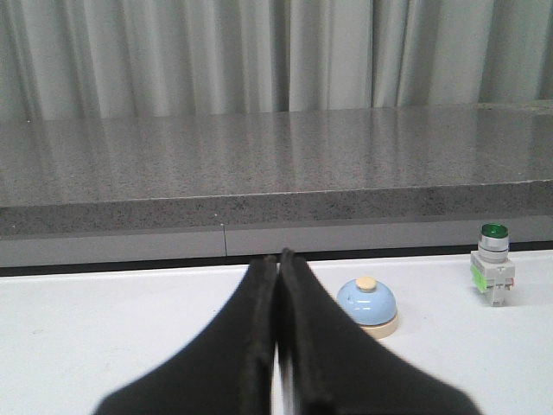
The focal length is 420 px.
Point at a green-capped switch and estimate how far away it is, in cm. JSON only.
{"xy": [492, 264], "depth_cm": 43.1}
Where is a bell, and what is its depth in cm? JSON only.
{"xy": [367, 307], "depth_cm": 40.2}
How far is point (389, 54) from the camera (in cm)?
106.9
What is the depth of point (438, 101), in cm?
113.6
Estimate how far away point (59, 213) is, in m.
0.512
